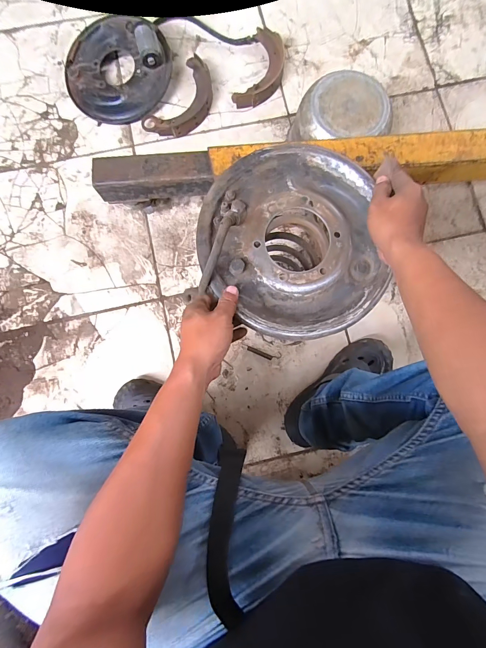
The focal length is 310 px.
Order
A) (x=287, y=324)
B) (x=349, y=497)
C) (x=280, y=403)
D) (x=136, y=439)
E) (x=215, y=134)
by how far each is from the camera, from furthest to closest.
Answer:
(x=215, y=134) > (x=280, y=403) > (x=287, y=324) > (x=349, y=497) > (x=136, y=439)

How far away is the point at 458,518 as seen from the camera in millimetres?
318

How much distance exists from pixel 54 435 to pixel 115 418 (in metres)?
0.069

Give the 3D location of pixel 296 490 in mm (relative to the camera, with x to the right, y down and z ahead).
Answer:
(64, 199, 377)

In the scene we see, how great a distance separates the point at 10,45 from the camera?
0.807m

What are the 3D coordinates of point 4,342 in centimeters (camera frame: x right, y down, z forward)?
(-55.1, 4.3, 72.7)

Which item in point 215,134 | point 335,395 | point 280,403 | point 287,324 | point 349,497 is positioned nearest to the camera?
point 349,497

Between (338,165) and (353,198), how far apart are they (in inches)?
1.96

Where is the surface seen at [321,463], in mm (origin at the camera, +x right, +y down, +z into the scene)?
(169, 302, 680)

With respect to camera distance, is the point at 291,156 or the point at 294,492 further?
the point at 291,156

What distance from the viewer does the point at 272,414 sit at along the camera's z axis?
0.701 metres

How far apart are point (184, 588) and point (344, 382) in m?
0.390

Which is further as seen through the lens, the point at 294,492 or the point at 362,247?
the point at 362,247

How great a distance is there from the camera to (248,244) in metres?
0.435

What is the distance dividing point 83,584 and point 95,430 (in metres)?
0.132

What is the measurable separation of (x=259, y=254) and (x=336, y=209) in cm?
13.4

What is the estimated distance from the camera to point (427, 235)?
0.767m

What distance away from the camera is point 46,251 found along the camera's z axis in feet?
2.466

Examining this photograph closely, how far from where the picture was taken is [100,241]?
75.5 centimetres

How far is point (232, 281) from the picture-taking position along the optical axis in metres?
0.430

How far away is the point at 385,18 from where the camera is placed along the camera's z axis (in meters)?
0.828

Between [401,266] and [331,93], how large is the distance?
0.528 metres

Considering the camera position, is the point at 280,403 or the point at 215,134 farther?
the point at 215,134
